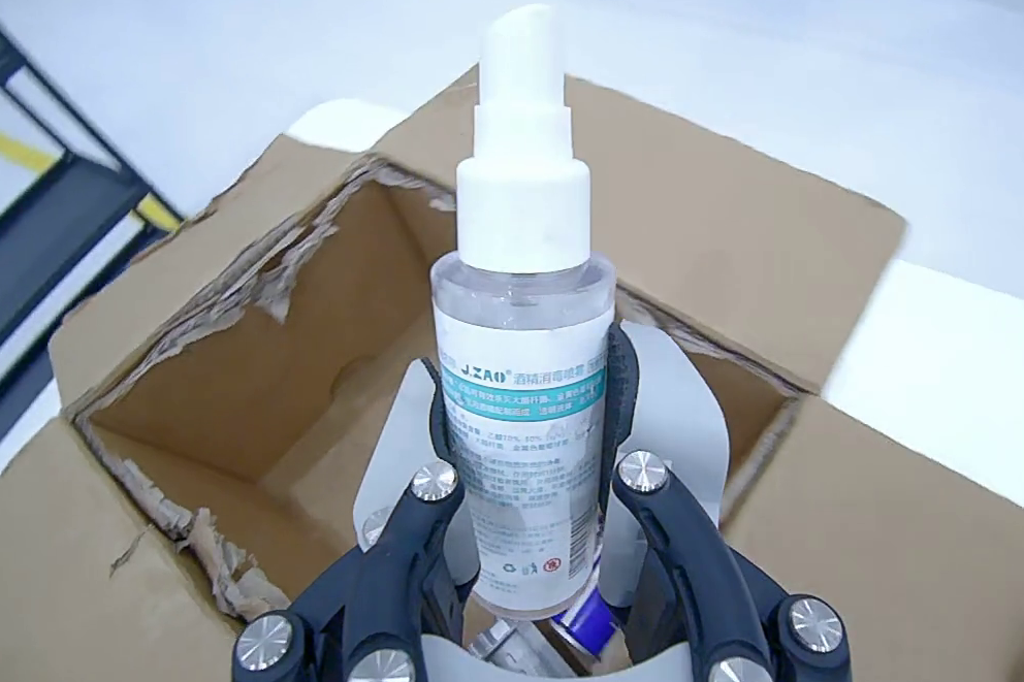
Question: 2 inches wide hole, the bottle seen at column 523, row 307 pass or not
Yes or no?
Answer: Yes

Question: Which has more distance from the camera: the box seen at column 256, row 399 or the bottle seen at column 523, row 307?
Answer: The box

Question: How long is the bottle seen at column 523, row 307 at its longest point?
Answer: 0.14 metres

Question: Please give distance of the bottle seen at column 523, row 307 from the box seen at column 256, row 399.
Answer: 0.34 metres

